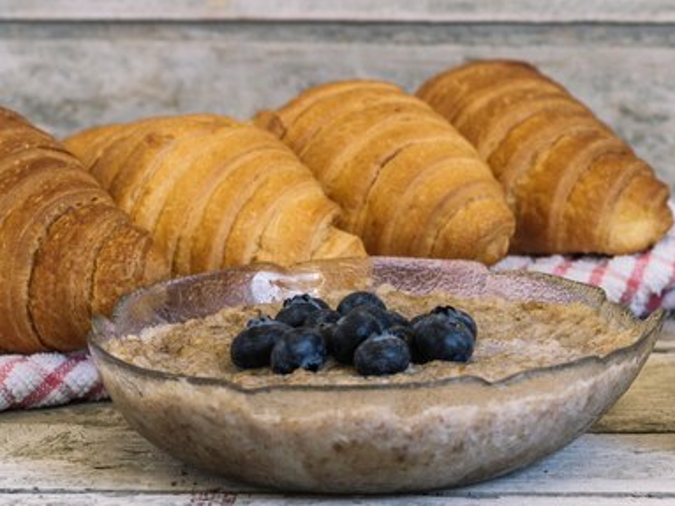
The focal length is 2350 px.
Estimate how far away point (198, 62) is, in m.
1.06
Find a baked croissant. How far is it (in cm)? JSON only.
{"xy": [214, 193], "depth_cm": 84.3}
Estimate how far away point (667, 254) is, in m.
0.91
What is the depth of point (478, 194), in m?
0.88
